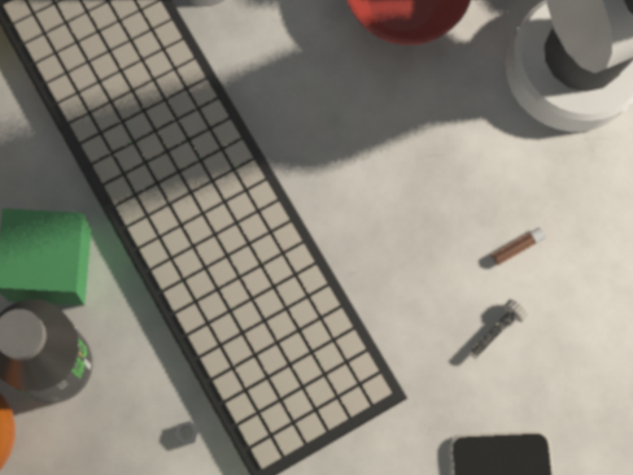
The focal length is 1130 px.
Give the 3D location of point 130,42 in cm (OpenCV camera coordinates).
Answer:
(-14.8, -15.5, 89.1)

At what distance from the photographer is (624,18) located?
2.466 feet

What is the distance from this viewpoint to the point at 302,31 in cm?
92.1

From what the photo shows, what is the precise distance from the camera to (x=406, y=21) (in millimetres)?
927

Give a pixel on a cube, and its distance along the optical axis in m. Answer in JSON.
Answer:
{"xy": [43, 256], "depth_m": 0.801}

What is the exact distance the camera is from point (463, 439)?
85.0 cm

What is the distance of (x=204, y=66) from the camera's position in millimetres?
892

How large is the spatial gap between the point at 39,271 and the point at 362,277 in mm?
247

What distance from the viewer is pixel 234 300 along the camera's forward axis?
848 millimetres

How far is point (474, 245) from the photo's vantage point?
893mm

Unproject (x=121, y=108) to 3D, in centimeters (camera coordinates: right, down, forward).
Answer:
(-15.2, -10.1, 87.4)

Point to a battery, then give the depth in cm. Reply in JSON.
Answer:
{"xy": [518, 245], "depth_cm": 88.5}

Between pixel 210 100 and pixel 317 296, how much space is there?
0.18m

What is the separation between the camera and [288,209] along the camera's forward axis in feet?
2.86
